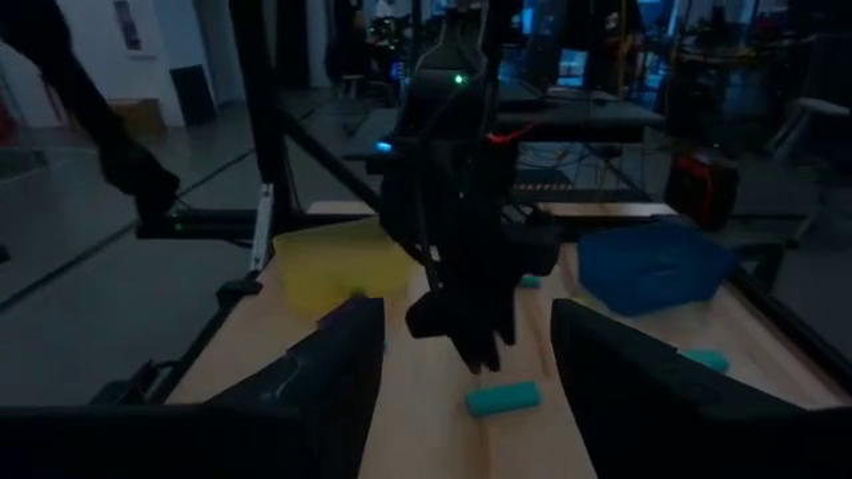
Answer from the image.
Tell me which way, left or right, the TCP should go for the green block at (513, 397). right
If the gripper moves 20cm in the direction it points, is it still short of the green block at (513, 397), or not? Yes
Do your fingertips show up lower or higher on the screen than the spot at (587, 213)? Lower
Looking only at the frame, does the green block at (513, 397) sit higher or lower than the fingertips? Lower
